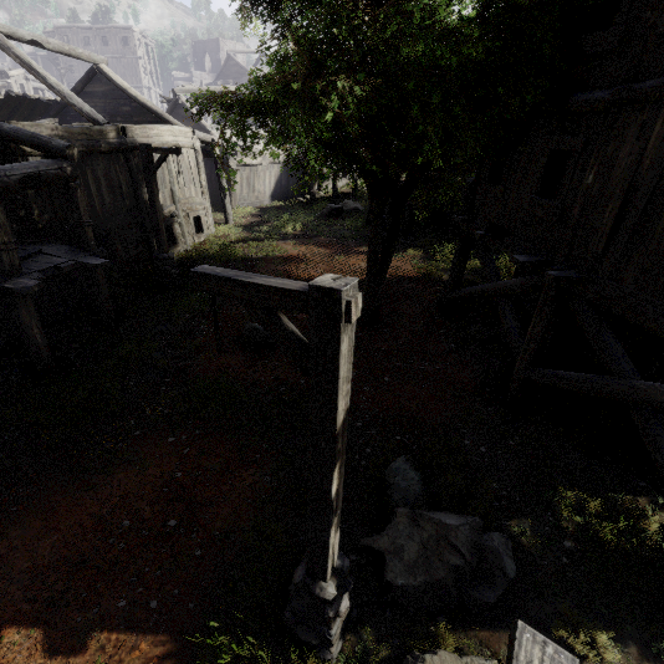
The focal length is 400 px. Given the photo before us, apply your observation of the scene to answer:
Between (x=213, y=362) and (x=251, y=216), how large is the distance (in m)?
15.5

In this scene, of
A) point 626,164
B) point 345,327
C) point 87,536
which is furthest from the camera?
point 626,164

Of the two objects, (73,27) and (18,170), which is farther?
(73,27)

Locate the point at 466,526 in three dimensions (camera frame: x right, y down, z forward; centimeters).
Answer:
(201, 295, 594)

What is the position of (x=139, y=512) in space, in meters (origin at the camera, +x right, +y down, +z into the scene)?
(-3.34, 3.14, 6.53)

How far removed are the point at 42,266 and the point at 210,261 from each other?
8020mm

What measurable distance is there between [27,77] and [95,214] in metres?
33.4

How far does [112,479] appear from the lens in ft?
23.4

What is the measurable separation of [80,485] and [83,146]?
11.2 m

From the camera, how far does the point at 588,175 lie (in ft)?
24.1

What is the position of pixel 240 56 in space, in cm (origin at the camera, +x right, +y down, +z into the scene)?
(-1493, -4390, 6585)

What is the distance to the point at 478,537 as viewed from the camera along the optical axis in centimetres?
588

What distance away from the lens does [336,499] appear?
13.0 ft

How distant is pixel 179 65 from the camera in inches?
2541

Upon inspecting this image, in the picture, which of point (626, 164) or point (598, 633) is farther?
point (626, 164)

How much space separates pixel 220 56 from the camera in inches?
2459

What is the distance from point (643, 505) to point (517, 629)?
529 cm

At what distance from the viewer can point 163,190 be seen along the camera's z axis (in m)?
16.9

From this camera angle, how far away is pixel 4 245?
865 centimetres

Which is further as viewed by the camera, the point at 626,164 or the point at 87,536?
the point at 626,164

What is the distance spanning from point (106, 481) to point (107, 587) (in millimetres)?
2100

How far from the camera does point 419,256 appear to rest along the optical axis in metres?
18.2

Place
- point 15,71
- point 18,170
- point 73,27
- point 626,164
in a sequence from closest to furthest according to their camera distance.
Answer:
point 626,164, point 18,170, point 15,71, point 73,27
